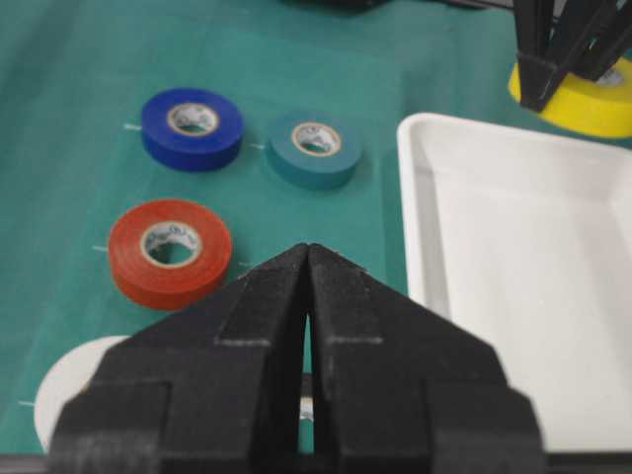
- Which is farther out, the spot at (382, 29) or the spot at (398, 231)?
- The spot at (382, 29)
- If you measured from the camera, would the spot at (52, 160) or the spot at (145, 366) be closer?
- The spot at (145, 366)
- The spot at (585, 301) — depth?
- 0.452 m
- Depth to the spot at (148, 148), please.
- 0.456 m
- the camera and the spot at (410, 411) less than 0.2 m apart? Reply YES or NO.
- YES
